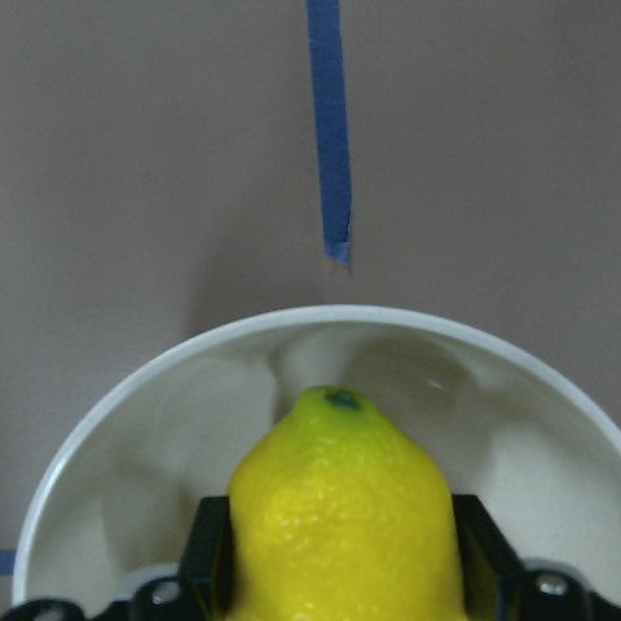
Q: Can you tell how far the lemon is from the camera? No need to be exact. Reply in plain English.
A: The lemon lies at roughly 13 cm from the camera.
